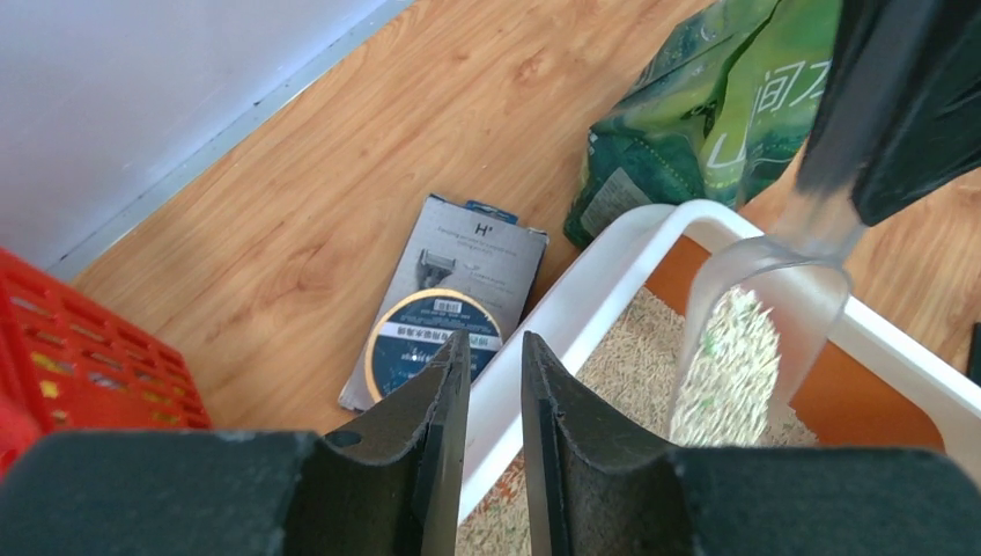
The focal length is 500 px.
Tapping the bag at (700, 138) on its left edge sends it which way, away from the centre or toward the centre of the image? away from the centre
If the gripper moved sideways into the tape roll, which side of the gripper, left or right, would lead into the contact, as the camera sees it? left
